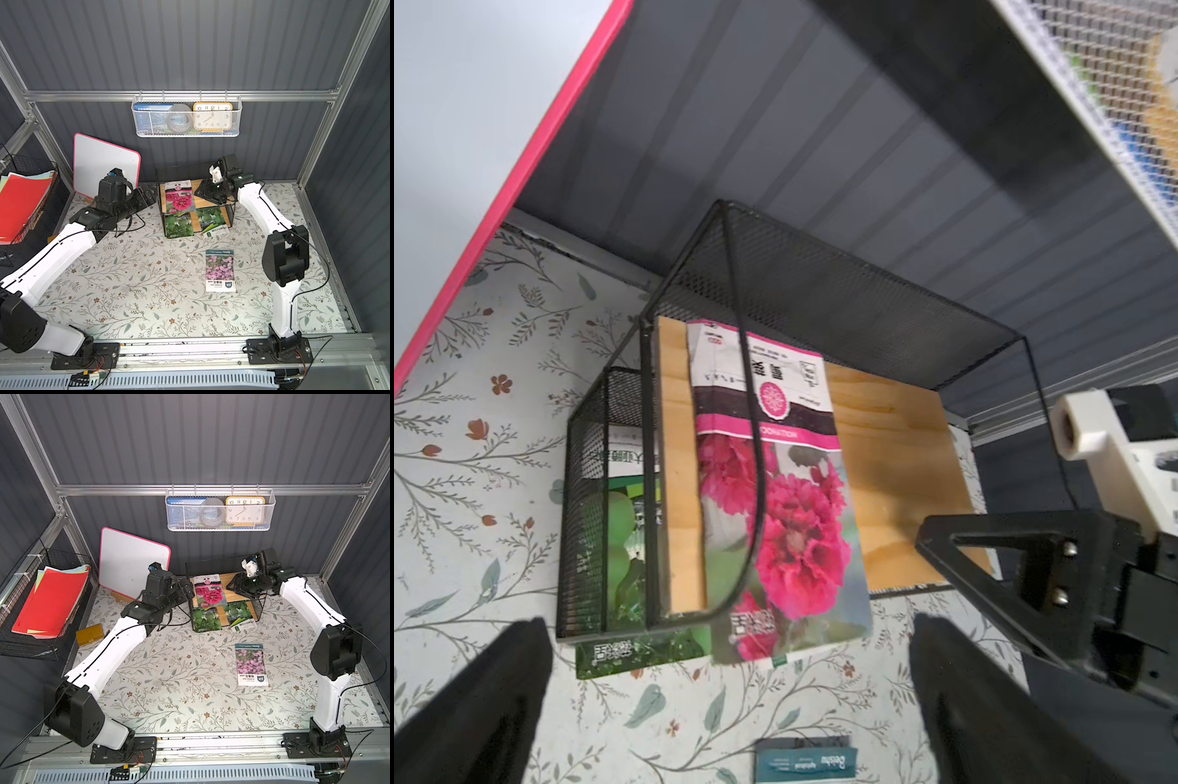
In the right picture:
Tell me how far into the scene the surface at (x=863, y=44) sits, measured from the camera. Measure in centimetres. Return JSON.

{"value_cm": 33.2}

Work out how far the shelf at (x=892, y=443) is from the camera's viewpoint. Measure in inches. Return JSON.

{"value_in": 14.0}

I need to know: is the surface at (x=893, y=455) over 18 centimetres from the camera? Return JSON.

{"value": true}

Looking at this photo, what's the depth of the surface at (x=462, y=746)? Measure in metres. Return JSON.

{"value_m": 0.060}

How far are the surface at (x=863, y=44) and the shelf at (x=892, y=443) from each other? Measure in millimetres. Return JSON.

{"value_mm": 277}

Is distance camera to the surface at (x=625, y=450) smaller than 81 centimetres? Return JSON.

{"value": true}

